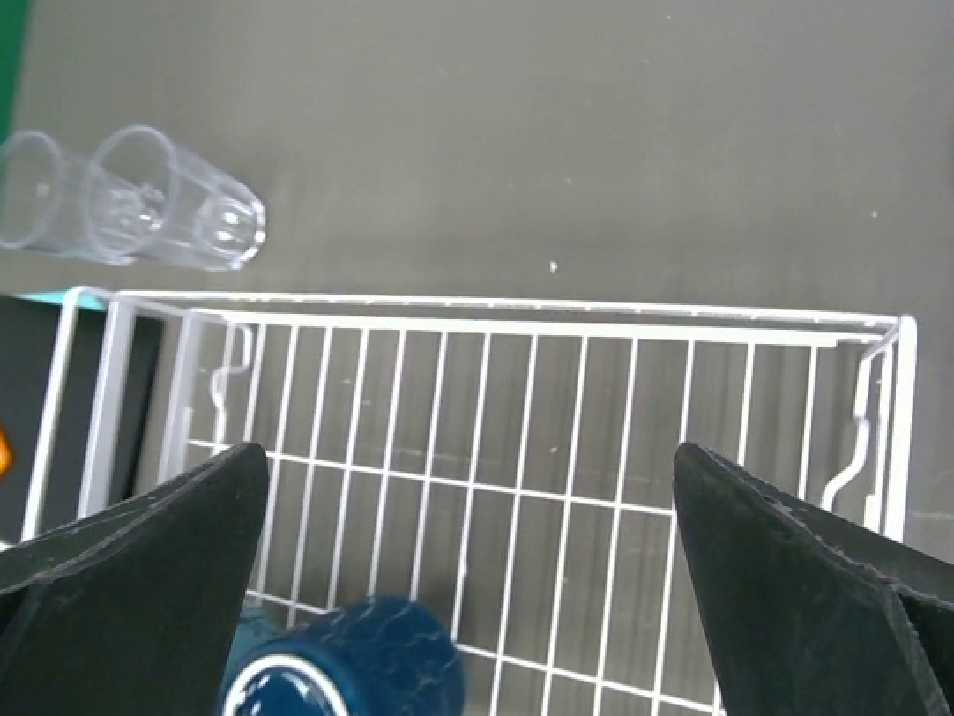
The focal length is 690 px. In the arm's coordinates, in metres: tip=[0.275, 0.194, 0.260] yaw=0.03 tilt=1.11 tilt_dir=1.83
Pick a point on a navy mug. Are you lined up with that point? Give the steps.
Navy mug: at (351, 697)
Where the gripper would land if lowered straight down: (666, 478)
Gap right in the image: about -0.111 m
Gap up in the image: about -0.092 m
Image right, in the arm's axes = (cos(yaw), sin(yaw)) = (cos(0.03), sin(0.03)) = (1.000, 0.030)
Image up, in the arm's axes = (-sin(yaw), cos(yaw)) = (-0.030, 1.000)
Move = gap right * image right + gap up * image up = -0.111 * (1.000, 0.030) + (-0.092) * (-0.030, 1.000) = (-0.108, -0.095) m
Target = tip + move = (0.275, 0.194) + (-0.108, -0.095) = (0.167, 0.099) m
Length of the move = sqrt((-0.108)^2 + (-0.095)^2) = 0.144 m
Lined up (within 0.02 m)? 0.144 >= 0.02, so no
